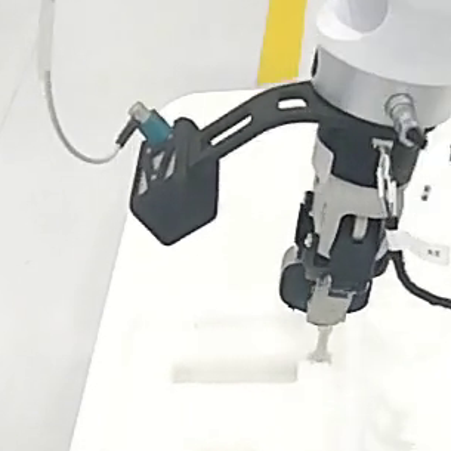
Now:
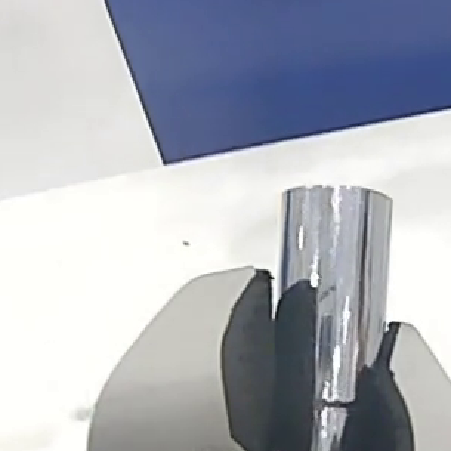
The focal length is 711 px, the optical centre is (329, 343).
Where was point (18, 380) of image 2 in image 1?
[259, 312]
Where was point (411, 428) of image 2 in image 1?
moved
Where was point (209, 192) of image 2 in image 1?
hidden
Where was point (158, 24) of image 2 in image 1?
out of view
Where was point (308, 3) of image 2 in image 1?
out of view
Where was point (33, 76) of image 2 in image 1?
out of view
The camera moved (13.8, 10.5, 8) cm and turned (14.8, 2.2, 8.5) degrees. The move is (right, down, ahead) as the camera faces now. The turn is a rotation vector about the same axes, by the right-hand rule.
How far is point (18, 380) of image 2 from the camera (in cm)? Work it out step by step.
Same point in image 1: (259, 312)
Lens distortion: small
With the camera's turn undone = (259, 312) rotated by (-14.8, -2.2, -8.5) degrees = (239, 511)
Parallax in x = 239 - 18 = 221 px
Pixels from centre = 239 - 329 = -90 px
Depth = (focal length * move right - pixels from centre * move ahead) / parallax = (711 * 13.8 - (-90) * 8) / 221 = (9811.8 - (-720)) / 221 = 10531.8 / 221 = 47.7 cm
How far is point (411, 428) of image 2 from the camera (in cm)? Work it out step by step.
Same point in image 1: it moved, so can't triangulate
Estimated depth ≈ 10.5 cm
